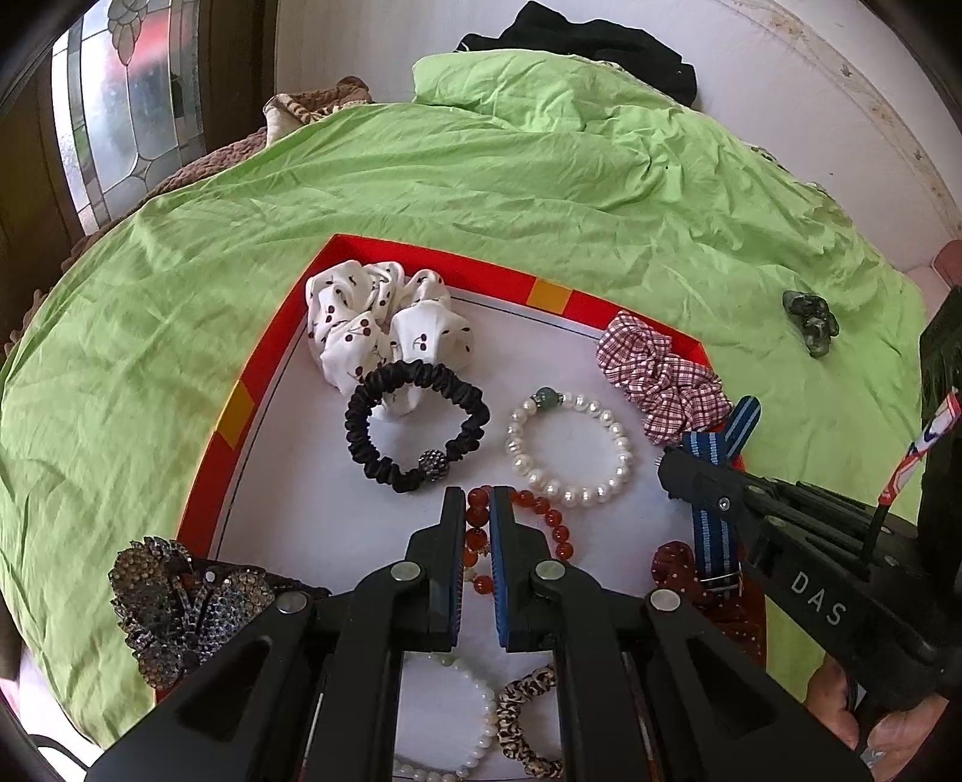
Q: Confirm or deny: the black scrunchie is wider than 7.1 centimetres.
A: no
